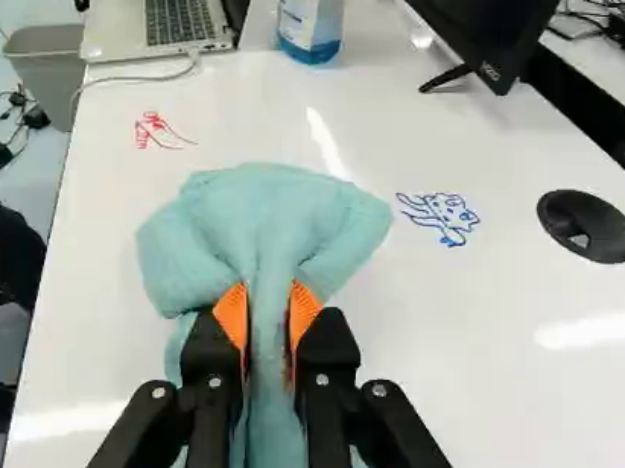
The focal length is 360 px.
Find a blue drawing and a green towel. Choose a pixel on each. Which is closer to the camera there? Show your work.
Blue drawing: at (438, 215), depth ≈ 35.2 cm
Green towel: at (272, 215), depth ≈ 18.2 cm
Comparison: 18.2 < 35.2
Closer to the camera: green towel
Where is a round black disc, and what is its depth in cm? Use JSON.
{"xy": [586, 228], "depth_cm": 33.9}
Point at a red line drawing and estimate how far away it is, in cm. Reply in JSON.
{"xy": [161, 135], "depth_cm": 42.6}
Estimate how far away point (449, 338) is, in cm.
27.8
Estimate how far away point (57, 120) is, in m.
1.606
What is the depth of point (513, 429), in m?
0.239
